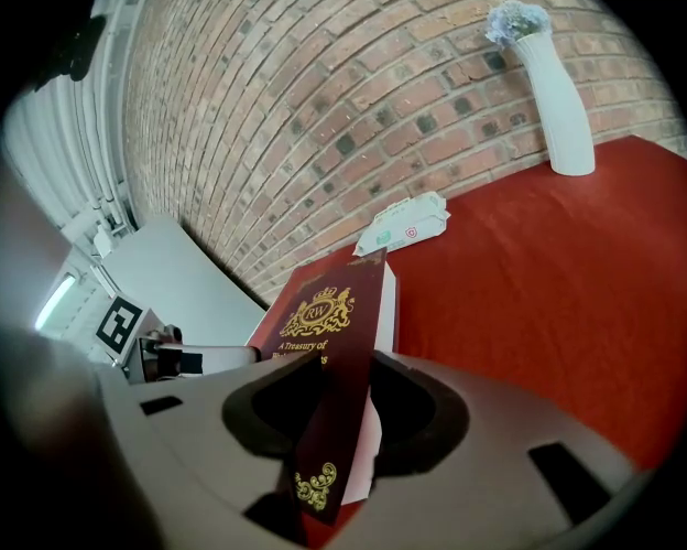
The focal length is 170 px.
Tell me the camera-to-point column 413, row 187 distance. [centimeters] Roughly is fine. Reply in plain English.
Roughly 35cm from the viewpoint.
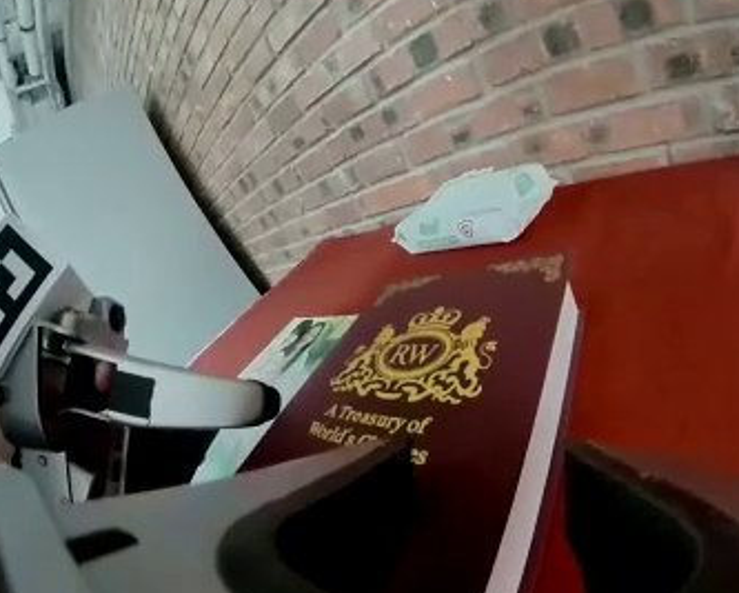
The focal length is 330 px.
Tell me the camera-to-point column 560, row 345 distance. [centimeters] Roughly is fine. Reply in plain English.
Roughly 11cm from the viewpoint.
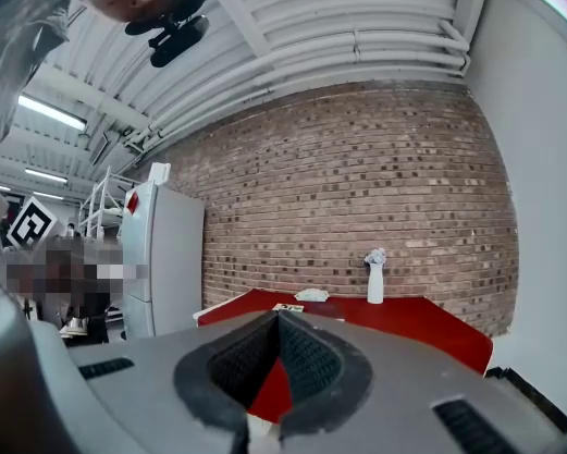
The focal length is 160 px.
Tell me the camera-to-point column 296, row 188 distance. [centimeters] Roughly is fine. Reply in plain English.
Roughly 122cm from the viewpoint.
